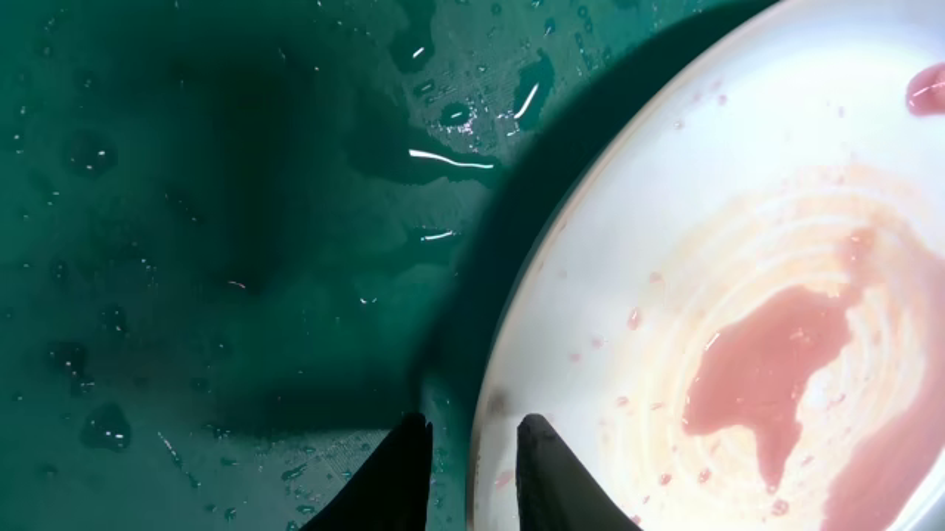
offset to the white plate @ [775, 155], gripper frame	2.8 inches to the right, 1.8 inches up, 1.6 inches forward
